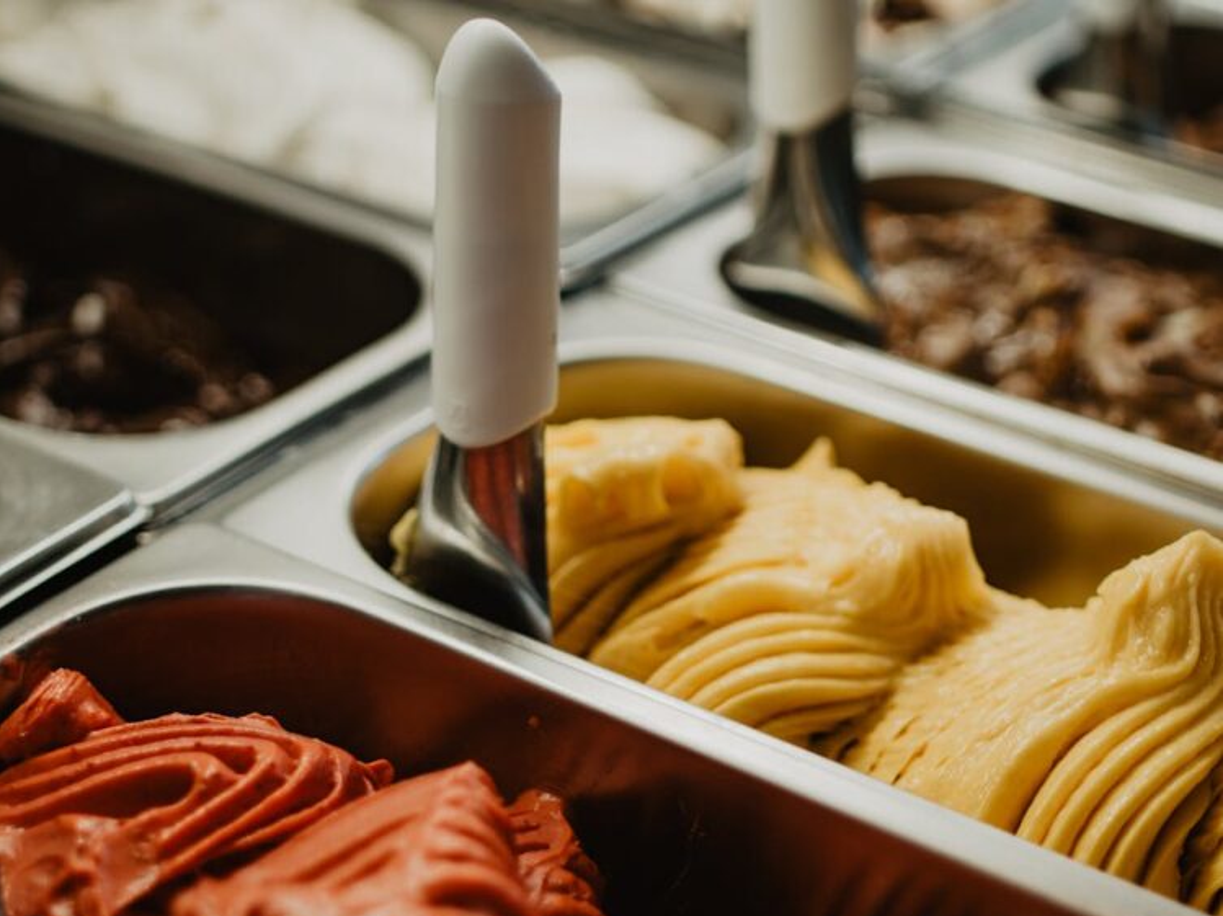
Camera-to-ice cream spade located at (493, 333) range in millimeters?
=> 673 millimetres
